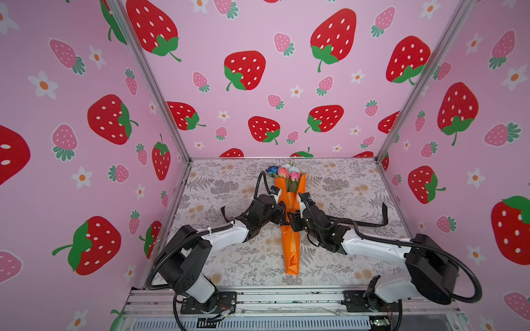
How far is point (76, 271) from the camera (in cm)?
56.6
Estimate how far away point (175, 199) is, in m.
1.106
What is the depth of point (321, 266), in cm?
84.2
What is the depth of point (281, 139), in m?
1.183
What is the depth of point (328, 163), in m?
1.227
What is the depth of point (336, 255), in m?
0.871
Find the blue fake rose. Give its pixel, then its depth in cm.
(273, 169), 111.9 cm
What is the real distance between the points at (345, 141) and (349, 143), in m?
0.030
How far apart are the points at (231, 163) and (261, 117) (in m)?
0.336
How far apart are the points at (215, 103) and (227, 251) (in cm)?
71.3
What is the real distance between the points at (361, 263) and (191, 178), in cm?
95.9
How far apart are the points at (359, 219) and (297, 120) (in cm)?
59.7
